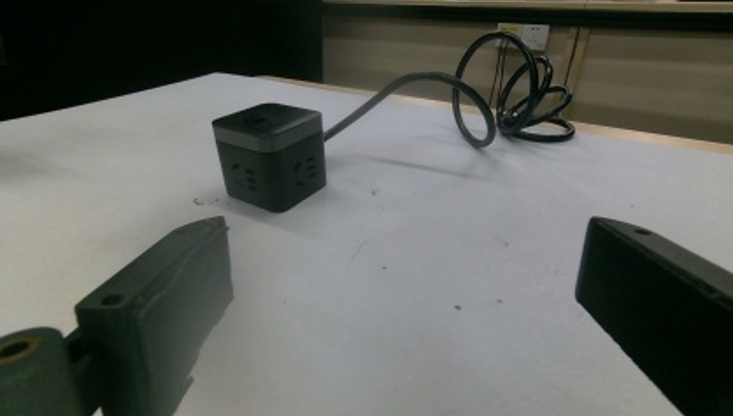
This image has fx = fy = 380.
Could you estimate how far the point at [141, 107] is from the camera? Answer in a sentence.

The depth is 49.1 cm.

Could you estimate how far the point at [349, 351] is from the camera? Answer in a sentence.

The depth is 16.7 cm.

Could you estimate how far the point at [116, 227] is from the camera? Answer in a sentence.

The depth is 25.3 cm.

Could you estimate how far the point at [535, 127] is from the camera? Answer in a sentence.

The depth is 39.9 cm.

Could you estimate how far the point at [283, 225] is from the camera? Answer in a sentence.

The depth is 25.1 cm.

Could you estimate how far the point at [500, 313] is from the camera? Answer in a sentence.

The depth is 18.2 cm.

What's the straight distance from the point at [283, 225] over to the point at [141, 107]? Tell me briefly.

Looks like 36.6 cm.

i need the depth for the point at [667, 301]
Answer in a sentence.

That's 6.2 cm.

